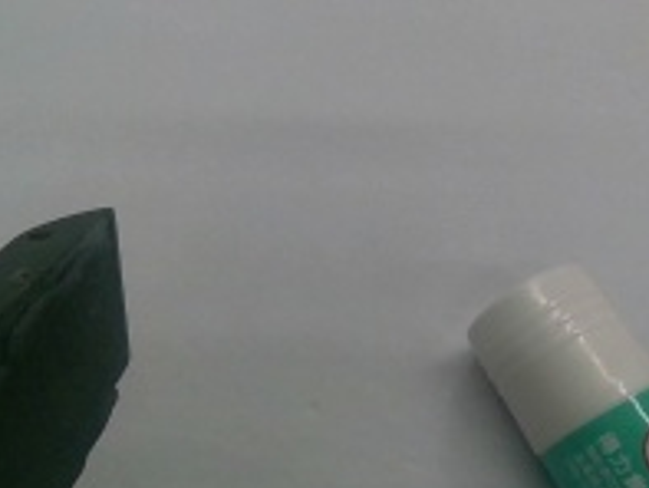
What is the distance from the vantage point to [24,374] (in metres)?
0.07

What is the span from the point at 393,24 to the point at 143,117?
74 millimetres

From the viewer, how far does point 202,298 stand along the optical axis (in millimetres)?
148

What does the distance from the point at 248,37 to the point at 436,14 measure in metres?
0.05

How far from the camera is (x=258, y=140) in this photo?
0.17 m

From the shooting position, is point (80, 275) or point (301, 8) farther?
point (301, 8)

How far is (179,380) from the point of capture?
139 mm

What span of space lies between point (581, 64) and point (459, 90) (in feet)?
0.12

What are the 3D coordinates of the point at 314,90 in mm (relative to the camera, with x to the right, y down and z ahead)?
(-2, -39, 182)

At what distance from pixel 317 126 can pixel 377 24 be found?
1.65 inches

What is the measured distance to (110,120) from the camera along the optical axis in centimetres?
17.2

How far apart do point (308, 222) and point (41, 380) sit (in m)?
0.09

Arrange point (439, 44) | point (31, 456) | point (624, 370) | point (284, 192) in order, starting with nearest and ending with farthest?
point (31, 456), point (624, 370), point (284, 192), point (439, 44)

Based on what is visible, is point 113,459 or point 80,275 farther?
point 113,459

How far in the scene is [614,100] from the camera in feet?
0.62

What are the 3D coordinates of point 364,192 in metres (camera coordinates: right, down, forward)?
(0.009, -0.012, 0.165)

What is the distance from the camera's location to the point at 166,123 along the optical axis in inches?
6.79

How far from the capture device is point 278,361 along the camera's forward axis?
5.59 inches

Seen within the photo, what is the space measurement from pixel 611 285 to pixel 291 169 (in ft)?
0.25

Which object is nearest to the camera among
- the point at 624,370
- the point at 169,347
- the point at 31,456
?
the point at 31,456

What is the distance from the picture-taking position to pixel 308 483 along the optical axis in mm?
130

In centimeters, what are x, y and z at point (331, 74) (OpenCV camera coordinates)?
(0.2, -4.4, 18.5)

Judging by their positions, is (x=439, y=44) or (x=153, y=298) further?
(x=439, y=44)
